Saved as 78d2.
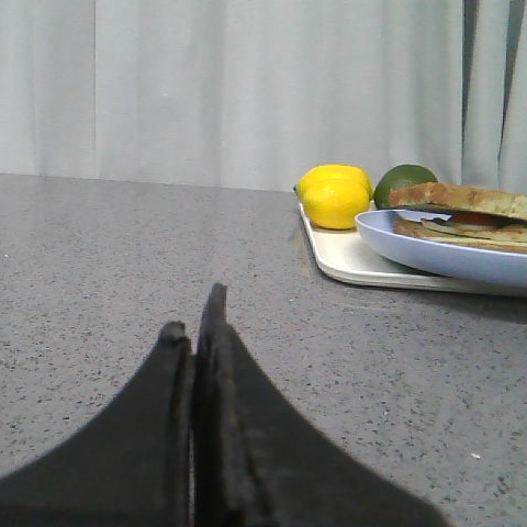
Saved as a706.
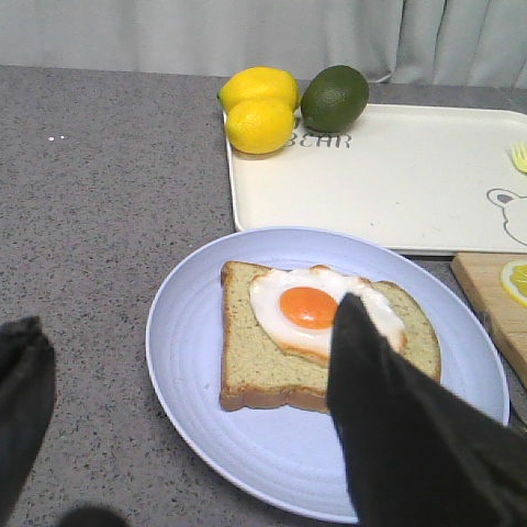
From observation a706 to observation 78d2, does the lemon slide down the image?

Yes

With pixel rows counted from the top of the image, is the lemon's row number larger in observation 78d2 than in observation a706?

Yes

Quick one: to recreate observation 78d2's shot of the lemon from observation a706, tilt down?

No

